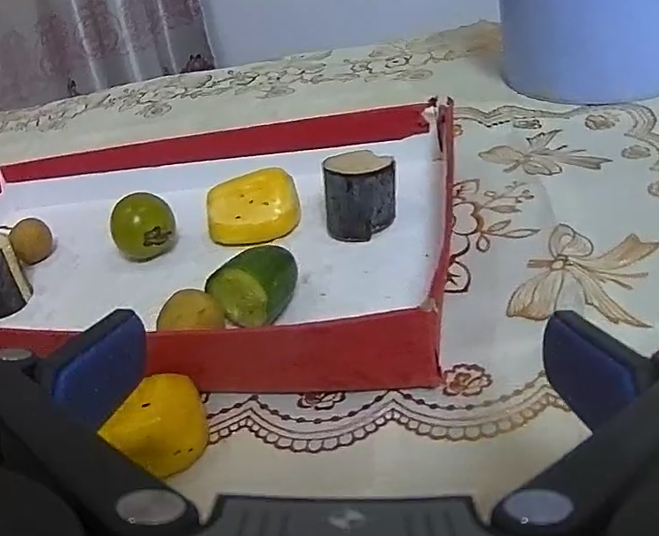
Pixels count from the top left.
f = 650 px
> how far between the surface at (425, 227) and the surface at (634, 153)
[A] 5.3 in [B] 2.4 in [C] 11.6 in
A
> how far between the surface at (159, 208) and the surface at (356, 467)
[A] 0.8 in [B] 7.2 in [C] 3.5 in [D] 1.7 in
B
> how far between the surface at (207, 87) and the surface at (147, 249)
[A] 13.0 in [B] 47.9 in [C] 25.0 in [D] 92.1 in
A
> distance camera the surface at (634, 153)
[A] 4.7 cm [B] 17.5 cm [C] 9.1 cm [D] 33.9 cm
D
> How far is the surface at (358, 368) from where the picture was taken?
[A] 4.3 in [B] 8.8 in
B
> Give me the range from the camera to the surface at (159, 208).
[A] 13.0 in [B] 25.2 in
A
